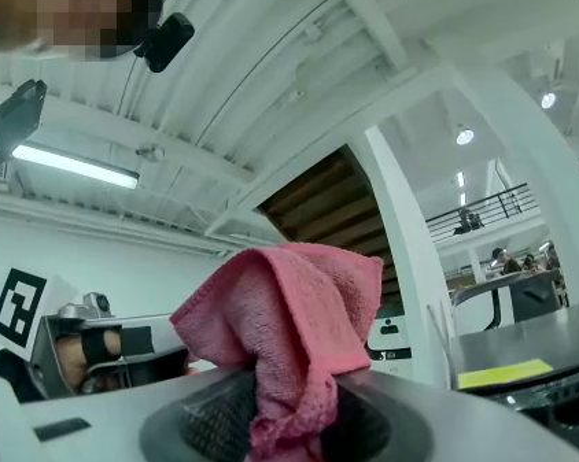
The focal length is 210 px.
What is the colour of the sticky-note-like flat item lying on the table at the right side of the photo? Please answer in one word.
Yellow
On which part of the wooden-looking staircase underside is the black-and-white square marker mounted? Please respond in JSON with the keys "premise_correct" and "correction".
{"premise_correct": false, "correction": "The black-and-white square marker is not on the staircase underside; it is at the left edge of the photo."}
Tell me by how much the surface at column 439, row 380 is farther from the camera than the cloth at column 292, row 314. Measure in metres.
0.84
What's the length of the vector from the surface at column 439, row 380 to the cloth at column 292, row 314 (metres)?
1.54
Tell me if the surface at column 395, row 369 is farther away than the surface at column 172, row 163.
No
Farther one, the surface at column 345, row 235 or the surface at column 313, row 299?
surface at column 345, row 235
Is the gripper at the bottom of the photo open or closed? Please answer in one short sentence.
The gripper is closed on the item it is holding.
